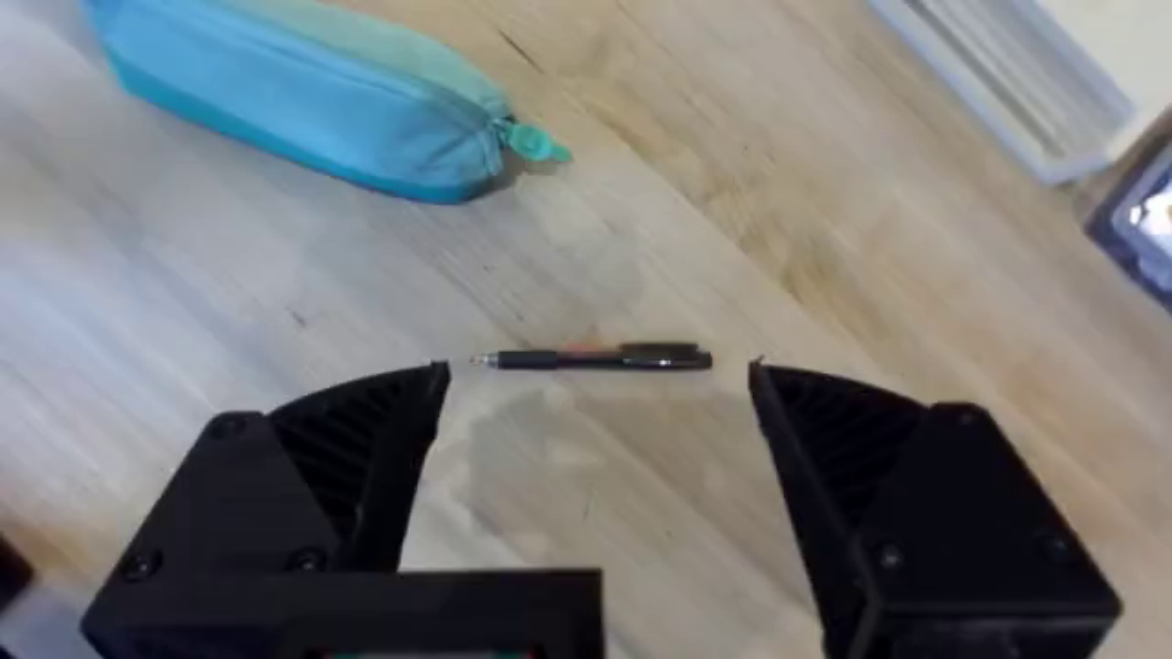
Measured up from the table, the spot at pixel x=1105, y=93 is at 1.8 inches.
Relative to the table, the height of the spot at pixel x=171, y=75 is 1.8 inches.
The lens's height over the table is 15.9 inches.
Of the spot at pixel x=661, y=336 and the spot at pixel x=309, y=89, the spot at pixel x=309, y=89 is higher.
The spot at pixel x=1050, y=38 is 1.8 inches above the table.
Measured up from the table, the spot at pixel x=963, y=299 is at 0.0 inches.
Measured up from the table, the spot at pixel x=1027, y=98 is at 0.6 inches.
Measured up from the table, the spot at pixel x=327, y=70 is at 3.6 inches.
